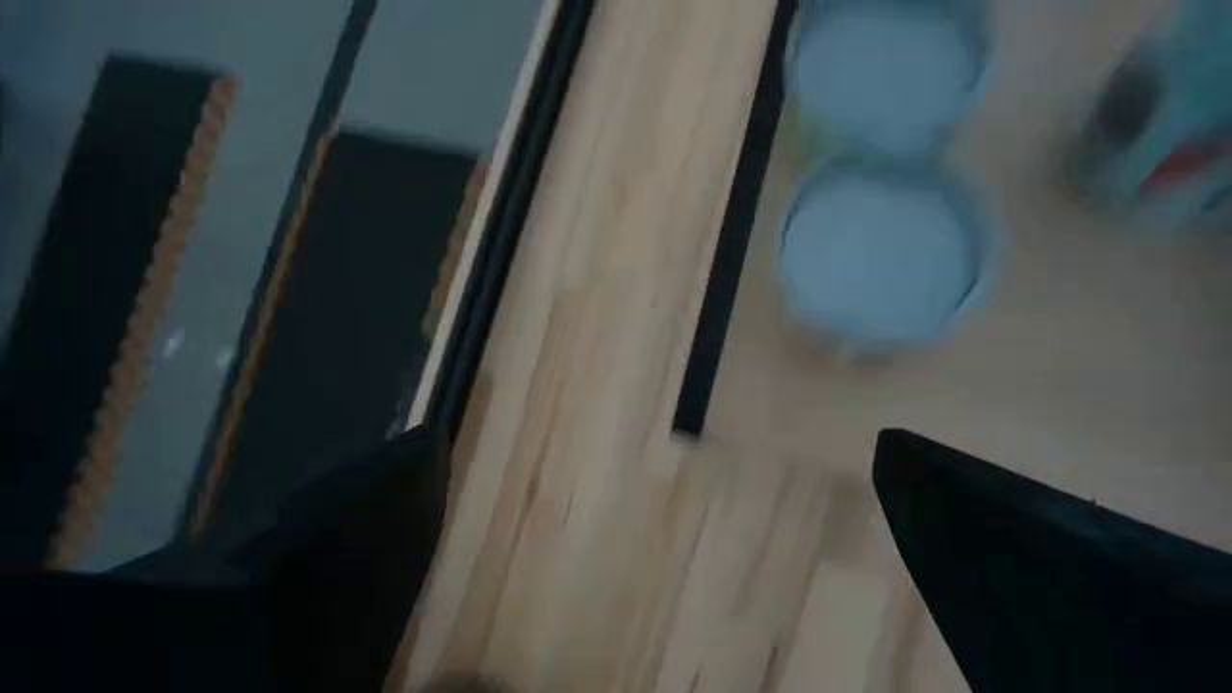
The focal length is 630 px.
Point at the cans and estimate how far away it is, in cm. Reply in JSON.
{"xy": [880, 251], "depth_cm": 19.8}
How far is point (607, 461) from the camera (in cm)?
41.4
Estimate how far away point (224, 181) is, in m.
1.65
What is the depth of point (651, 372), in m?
0.41
